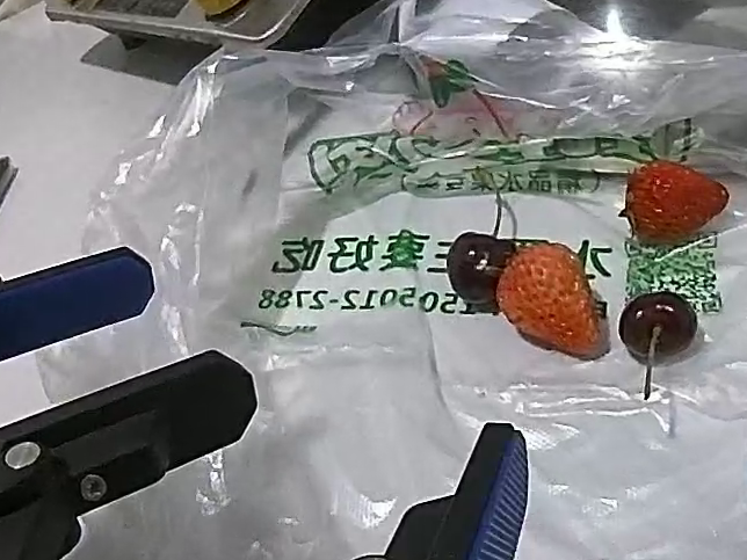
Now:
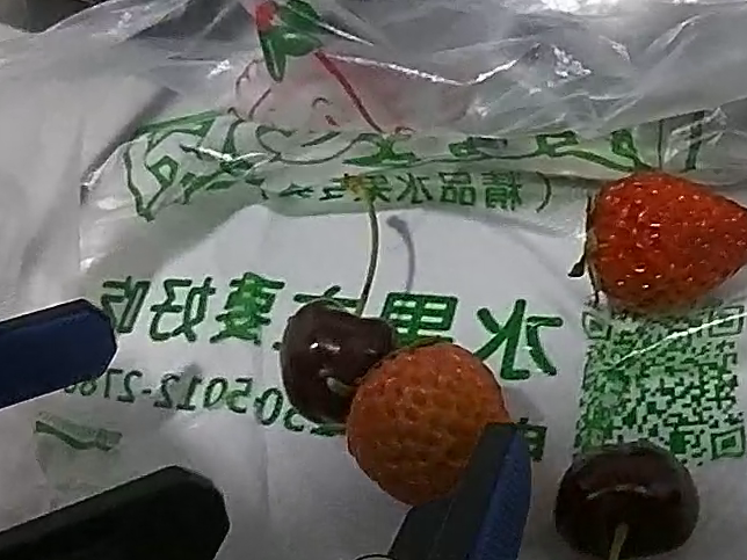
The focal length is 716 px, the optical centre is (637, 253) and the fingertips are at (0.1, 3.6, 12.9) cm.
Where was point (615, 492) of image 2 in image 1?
[654, 309]
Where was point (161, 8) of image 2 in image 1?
[352, 61]
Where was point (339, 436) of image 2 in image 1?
[486, 307]
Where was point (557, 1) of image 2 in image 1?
[611, 65]
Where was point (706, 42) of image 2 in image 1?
[690, 84]
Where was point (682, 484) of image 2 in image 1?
[691, 312]
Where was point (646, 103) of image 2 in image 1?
[657, 117]
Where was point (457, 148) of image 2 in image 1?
[547, 150]
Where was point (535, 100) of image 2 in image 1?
[597, 117]
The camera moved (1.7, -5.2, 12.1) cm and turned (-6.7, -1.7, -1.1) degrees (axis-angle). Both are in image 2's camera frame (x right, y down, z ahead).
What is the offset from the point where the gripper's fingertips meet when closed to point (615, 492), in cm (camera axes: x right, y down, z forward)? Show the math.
In image 1: (654, 309)
Lens distortion: small
With the camera's turn undone = (654, 309) rotated by (6.7, 1.7, 1.1) degrees = (675, 226)
Shift in y = 226 − 492 = -266 px
Pixels from centre = 226 − 253 = -27 px
Depth = (focal length × move down − pixels from centre × move ahead) / shift = (716 × (-5.2) − (-27) × 12.1) / (-266) = (-3723.2 − (-326.7)) / (-266) = -3396.5 / (-266) = 12.8 cm
Right of the camera ≈ -0.4 cm
Down from the camera ≈ 4.4 cm
From the fingertips = (right, down, depth) − fingertips = (-0.4, 4.4, 12.8) − (0.1, 3.6, 12.9) = (-0.5, 0.8, -0.1) cm
Between the fingers? yes
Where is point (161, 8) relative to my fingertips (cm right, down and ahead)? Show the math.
In image 1: (352, 61)
Lens distortion: too large to triangulate
Depth ≈ 15.4 cm
Right of the camera ≈ -12.9 cm
Down from the camera ≈ -6.6 cm
From the fingertips = (right, down, depth) − fingertips = (-12.9, -6.6, 15.4) − (0.1, 3.6, 12.9) = (-13.0, -10.2, 2.5) cm
Between the fingers? no
